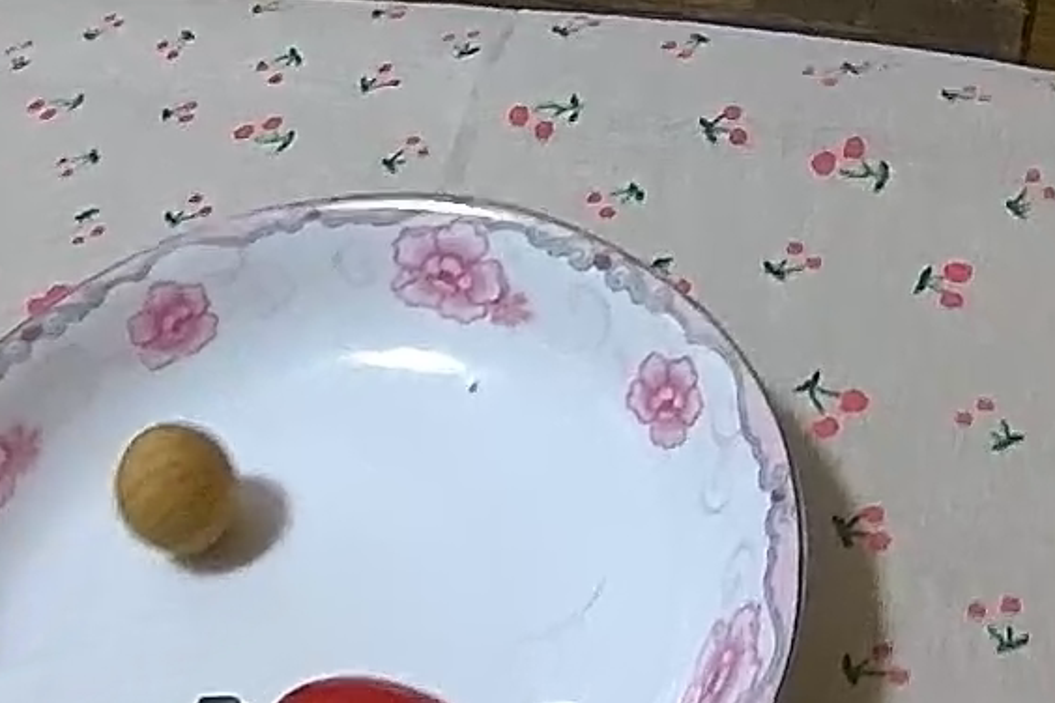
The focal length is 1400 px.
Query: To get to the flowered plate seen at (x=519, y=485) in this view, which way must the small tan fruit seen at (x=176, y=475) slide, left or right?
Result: right
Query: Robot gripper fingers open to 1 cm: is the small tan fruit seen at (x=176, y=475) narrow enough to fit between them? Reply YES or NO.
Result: NO
